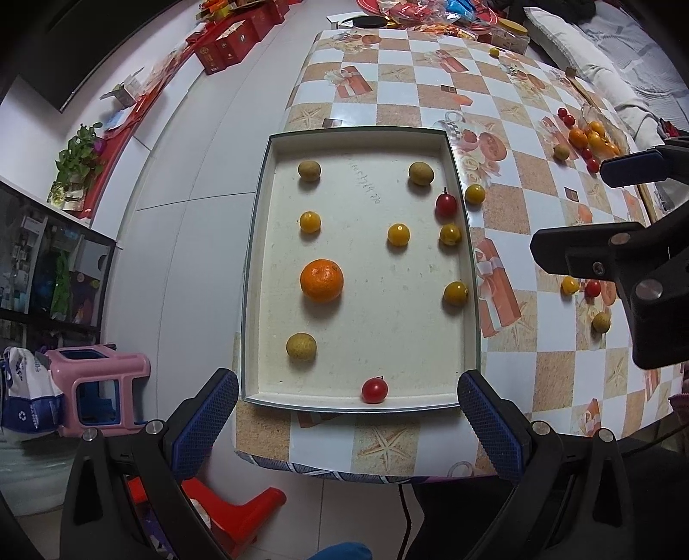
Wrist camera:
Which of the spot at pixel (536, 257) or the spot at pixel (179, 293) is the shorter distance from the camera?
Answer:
The spot at pixel (536, 257)
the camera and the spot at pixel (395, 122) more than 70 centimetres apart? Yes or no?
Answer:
No
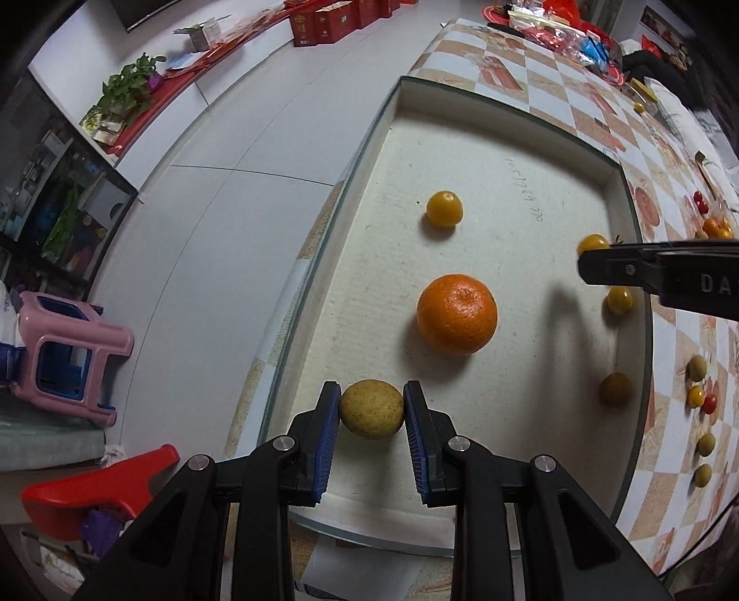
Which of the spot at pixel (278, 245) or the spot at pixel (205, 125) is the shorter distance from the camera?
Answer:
The spot at pixel (278, 245)
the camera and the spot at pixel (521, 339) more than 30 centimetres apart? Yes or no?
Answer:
No
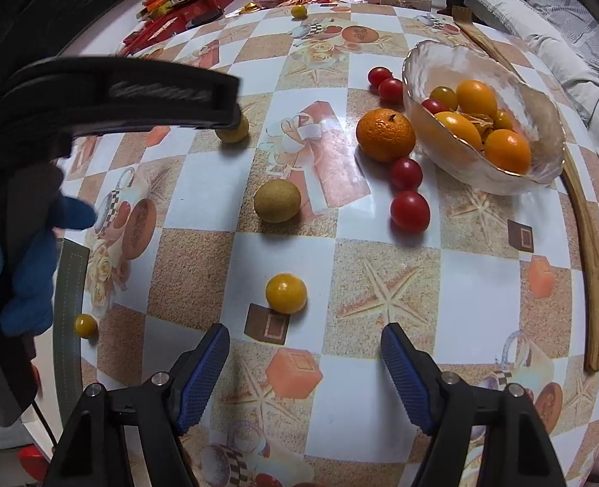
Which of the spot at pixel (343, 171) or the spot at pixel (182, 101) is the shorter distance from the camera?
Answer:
The spot at pixel (182, 101)
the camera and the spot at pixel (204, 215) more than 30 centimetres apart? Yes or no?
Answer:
No
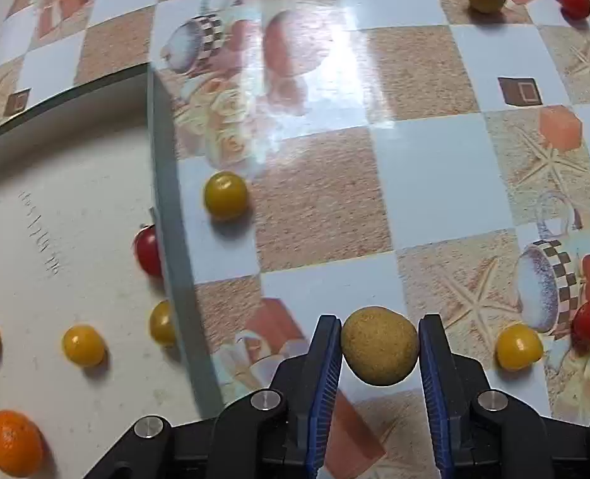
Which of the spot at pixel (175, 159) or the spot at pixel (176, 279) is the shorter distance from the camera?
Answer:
The spot at pixel (176, 279)
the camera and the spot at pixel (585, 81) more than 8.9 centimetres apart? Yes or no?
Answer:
Yes
